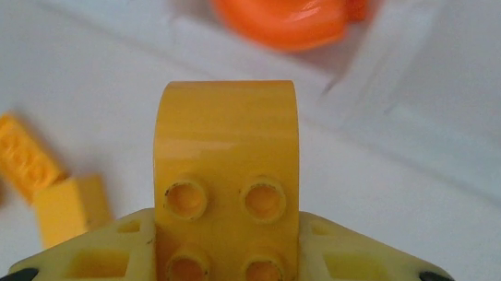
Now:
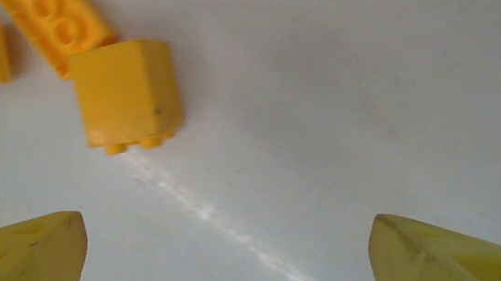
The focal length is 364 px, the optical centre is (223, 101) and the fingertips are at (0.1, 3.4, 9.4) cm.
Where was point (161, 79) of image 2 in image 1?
[94, 200]
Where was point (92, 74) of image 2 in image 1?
[46, 203]
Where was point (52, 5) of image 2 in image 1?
[24, 158]
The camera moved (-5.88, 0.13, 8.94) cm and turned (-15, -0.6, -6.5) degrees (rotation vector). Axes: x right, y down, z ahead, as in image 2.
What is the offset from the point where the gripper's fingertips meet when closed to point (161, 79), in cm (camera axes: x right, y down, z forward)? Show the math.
In image 1: (94, 200)
Lens distortion: small
Without the rotation = (94, 200) rotated by (15, 0.6, 6.5) degrees = (97, 88)
Parallax in x = 97 − 161 = -64 px
Pixels from centre = 97 − 223 = -126 px
Depth = (focal length × move right − pixels from centre × move ahead) / parallax = (364 × (-5.88) − (-126) × 8.94) / (-64) = (-2140.32 − (-1126.44)) / (-64) = -1013.88 / (-64) = 15.8 cm
Right of the camera = (x − centre x) × depth / focal length = (161 − 223) × 15.8 / 364 = -2.7 cm
Down from the camera = (y − centre y) × depth / focal length = (79 − 101) × 15.8 / 364 = -1.0 cm
From the fingertips = (right, down, depth) − fingertips = (-2.7, -1.0, 15.8) − (0.1, 3.4, 9.4) = (-2.8, -4.4, 6.4) cm
Between the fingers? no
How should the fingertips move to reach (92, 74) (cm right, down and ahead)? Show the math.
In image 1: (46, 203)
Lens distortion: small
Without the rotation = (46, 203) rotated by (15, 0.6, 6.5) degrees = (51, 86)
Parallax in x = 51 − 92 = -41 px
Pixels from centre = 51 − 223 = -172 px
Depth = (focal length × move right − pixels from centre × move ahead) / parallax = (364 × (-5.88) − (-172) × 8.94) / (-41) = (-2140.32 − (-1537.68)) / (-41) = -602.64 / (-41) = 14.7 cm
Right of the camera = (x − centre x) × depth / focal length = (92 − 223) × 14.7 / 364 = -5.3 cm
Down from the camera = (y − centre y) × depth / focal length = (74 − 101) × 14.7 / 364 = -1.1 cm
From the fingertips = (right, down, depth) − fingertips = (-5.3, -1.1, 14.7) − (0.1, 3.4, 9.4) = (-5.4, -4.5, 5.3) cm
Between the fingers? no
